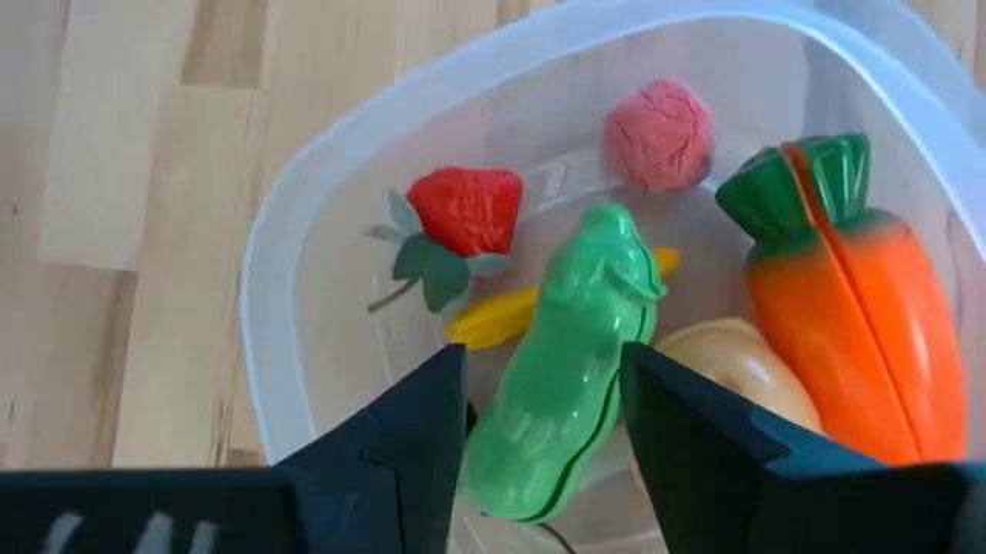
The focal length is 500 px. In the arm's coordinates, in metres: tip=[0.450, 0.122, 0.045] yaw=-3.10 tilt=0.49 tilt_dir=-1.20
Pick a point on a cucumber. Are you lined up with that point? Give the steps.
Cucumber: at (573, 357)
Spot straight below the gripper: (552, 362)
Error right in the image: about 0.005 m
Error up in the image: about 0.002 m
Image right, in the arm's axes = (cos(yaw), sin(yaw)) = (cos(-3.10), sin(-3.10)) = (-0.999, -0.042)
Image up, in the arm's axes = (-sin(yaw), cos(yaw)) = (0.042, -0.999)
Move = error right * image right + error up * image up = 0.005 * (-0.999, -0.042) + 0.002 * (0.042, -0.999) = (-0.005, -0.002) m
Target = tip + move = (0.450, 0.122) + (-0.005, -0.002) = (0.445, 0.120) m
Distance to move = sqrt((-0.005)^2 + (-0.002)^2) = 0.005 m
Lined up (within 0.02 m)? 0.005 < 0.02, so yes
